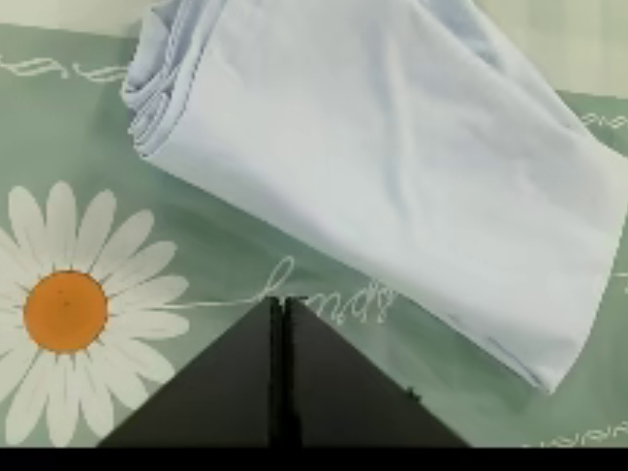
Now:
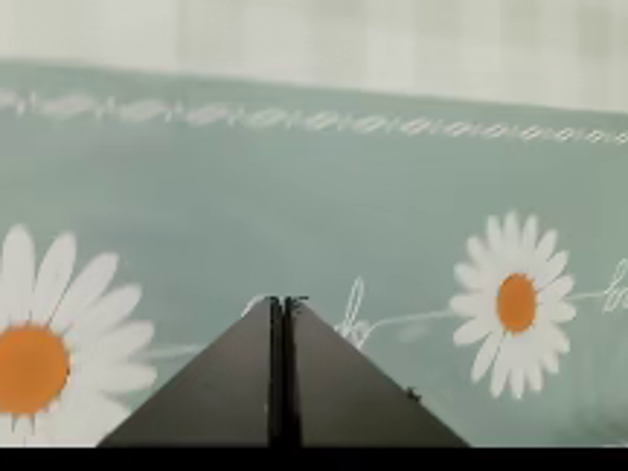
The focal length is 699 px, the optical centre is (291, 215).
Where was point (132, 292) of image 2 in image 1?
[169, 246]
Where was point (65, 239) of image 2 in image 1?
[105, 195]
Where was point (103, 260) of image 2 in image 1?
[141, 215]
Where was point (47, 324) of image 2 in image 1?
[88, 272]
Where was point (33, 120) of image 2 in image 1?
[79, 81]
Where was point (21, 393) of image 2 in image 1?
[64, 336]
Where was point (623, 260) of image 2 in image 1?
out of view
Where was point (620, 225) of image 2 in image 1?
out of view
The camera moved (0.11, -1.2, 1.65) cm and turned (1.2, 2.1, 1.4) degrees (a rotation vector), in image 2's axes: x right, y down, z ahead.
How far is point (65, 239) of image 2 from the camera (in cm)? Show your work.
Match in image 1: (105, 195)
Lens distortion: small
Without the rotation = (105, 195) rotated by (-1.2, -2.1, -1.4) degrees = (77, 214)
Parallax in y = 214 − 239 = -25 px
Pixels from centre = 214 − 215 = -1 px
Depth = (focal length × move down − pixels from centre × move ahead) / parallax = (699 × (-1.2) − (-1) × 1.65) / (-25) = (-838.8 − (-1.65)) / (-25) = -837.15 / (-25) = 33.5 cm
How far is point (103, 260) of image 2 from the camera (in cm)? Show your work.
Match in image 1: (141, 215)
Lens distortion: small
Without the rotation = (141, 215) rotated by (-1.2, -2.1, -1.4) degrees = (114, 234)
Parallax in y = 234 − 260 = -26 px
Pixels from centre = 234 − 215 = 19 px
Depth = (focal length × move down − pixels from centre × move ahead) / parallax = (699 × (-1.2) − 19 × 1.65) / (-26) = (-838.8 − 31.35) / (-26) = -870.15 / (-26) = 33.5 cm
